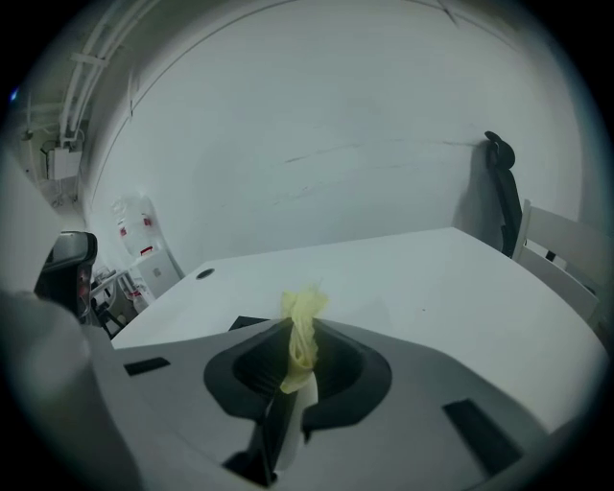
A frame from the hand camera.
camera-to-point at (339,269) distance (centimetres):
28.7
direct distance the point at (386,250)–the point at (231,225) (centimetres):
72.4
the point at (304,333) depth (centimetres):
9.4
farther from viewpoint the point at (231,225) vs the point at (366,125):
point at (231,225)
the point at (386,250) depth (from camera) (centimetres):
30.8
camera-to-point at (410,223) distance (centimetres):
58.1
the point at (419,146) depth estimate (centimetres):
44.6
